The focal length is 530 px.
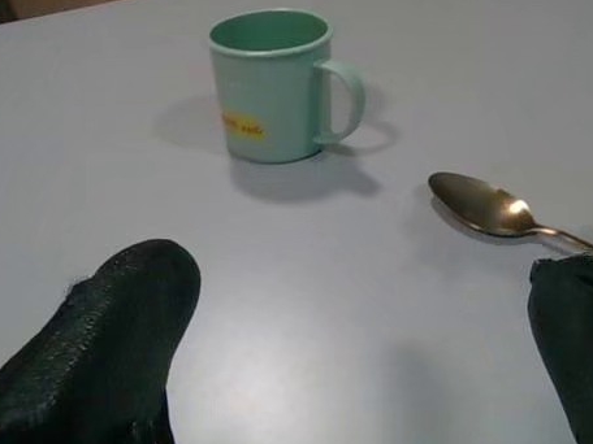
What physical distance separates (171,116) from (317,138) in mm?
133

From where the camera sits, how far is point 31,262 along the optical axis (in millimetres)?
299

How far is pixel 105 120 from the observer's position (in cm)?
41.9

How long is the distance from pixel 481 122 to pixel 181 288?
0.337 meters

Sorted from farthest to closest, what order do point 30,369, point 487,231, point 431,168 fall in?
point 431,168
point 487,231
point 30,369

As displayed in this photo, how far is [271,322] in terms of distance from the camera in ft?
0.839

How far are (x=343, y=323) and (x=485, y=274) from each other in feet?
0.260

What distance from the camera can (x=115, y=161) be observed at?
37.3 cm

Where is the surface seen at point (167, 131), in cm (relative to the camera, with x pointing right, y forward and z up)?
(-9.6, 40.0, 6.7)

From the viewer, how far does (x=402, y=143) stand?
369 mm

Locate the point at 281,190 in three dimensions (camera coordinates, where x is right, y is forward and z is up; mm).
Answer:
(-9, 337, 20)

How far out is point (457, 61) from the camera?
0.462 meters

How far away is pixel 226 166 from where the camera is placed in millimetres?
361

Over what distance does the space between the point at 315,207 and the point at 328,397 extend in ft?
0.424

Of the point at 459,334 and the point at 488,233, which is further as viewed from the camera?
the point at 488,233

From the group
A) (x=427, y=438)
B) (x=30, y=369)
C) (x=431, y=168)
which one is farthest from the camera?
(x=431, y=168)

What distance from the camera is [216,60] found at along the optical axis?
326mm

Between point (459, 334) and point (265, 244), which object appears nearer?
point (459, 334)

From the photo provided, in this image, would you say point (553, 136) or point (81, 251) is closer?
point (81, 251)

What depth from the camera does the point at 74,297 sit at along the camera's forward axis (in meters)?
0.076

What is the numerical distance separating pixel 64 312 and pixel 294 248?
22.4 cm

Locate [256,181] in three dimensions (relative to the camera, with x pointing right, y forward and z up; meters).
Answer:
(-0.025, 0.346, 0.026)

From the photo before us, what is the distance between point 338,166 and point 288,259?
0.301 ft
